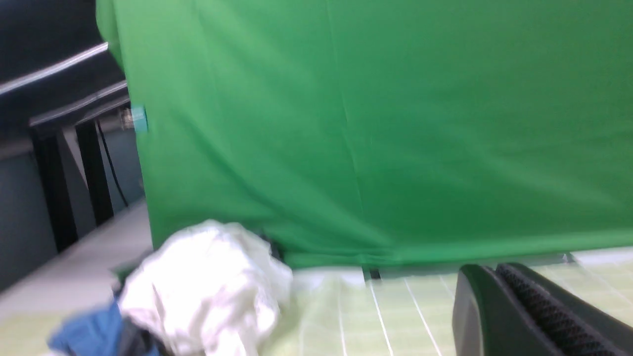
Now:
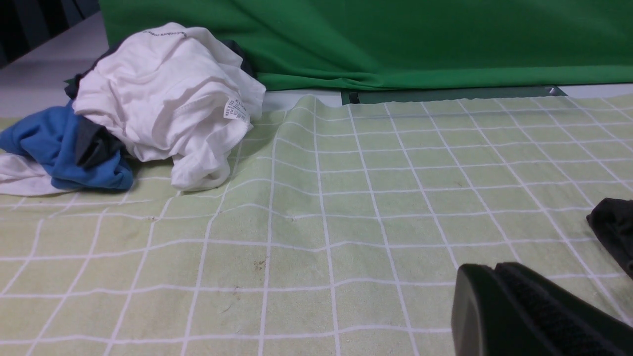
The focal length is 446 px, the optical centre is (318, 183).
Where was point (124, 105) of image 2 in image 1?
[164, 301]
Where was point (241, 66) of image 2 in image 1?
[269, 253]
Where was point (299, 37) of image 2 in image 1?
[320, 222]
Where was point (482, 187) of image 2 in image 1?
out of view
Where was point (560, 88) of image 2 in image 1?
[572, 254]
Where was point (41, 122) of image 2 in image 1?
[88, 322]
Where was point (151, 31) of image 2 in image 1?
[191, 229]
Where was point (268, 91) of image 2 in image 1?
[294, 273]
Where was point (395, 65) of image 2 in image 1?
[410, 240]
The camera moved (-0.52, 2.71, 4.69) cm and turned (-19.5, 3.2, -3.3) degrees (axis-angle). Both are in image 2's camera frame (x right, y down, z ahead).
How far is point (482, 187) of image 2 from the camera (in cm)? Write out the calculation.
In image 1: out of view, so can't triangulate
Depth by eye ~ 42.0 cm
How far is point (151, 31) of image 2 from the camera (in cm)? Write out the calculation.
In image 1: (191, 229)
Lens distortion: small
Corrected for the turn = (191, 229) rotated by (19.5, -3.2, 3.3) degrees = (162, 66)
Shift in y = 66 - 31 = 35 px
Pixels from centre = 66 - 183 = -117 px
Depth = (focal length * move down - pixels from centre * move ahead) / shift = (446 * 2.71 - (-117) * 4.69) / 35 = (1208.66 - (-548.73)) / 35 = 1757.39 / 35 = 50.2 cm
